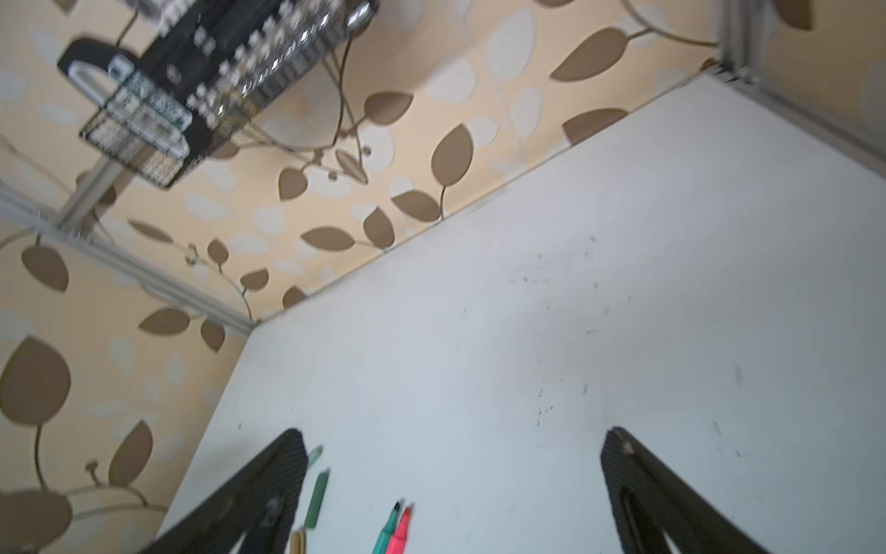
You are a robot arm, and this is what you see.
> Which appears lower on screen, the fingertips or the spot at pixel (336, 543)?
the spot at pixel (336, 543)
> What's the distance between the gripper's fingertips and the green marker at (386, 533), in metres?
0.326
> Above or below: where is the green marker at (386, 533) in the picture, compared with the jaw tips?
below
